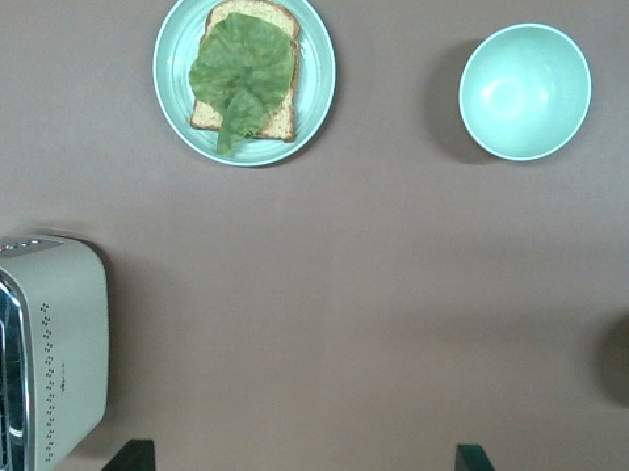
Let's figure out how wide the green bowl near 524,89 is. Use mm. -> 132 millimetres
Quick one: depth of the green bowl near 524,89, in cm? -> 56.0 centimetres
